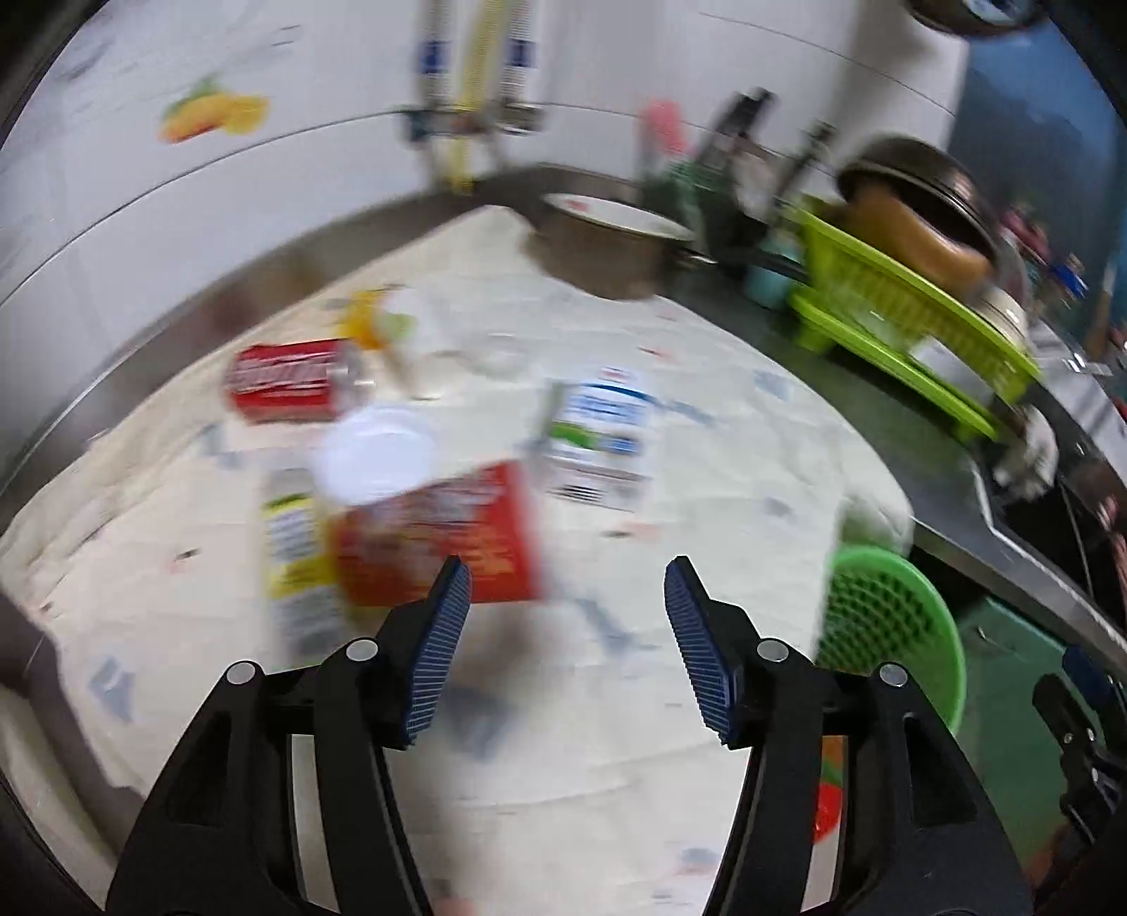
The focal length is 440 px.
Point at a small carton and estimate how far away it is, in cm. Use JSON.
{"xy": [600, 434], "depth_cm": 28.3}
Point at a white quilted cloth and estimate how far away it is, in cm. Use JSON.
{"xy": [569, 781], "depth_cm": 17.7}
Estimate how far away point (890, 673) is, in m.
0.063
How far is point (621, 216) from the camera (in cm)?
53.8
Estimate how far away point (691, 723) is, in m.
0.203
